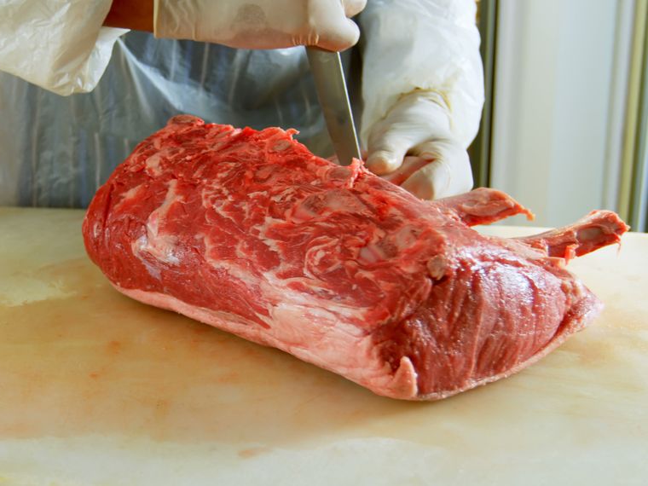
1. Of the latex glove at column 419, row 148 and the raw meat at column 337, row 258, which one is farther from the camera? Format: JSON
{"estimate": "latex glove"}
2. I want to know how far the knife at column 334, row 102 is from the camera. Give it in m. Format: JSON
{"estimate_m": 0.985}
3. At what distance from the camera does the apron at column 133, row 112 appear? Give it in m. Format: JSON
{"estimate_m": 1.206}
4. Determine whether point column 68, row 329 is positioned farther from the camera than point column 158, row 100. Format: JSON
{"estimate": false}
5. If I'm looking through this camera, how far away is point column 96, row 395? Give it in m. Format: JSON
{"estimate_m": 0.843}
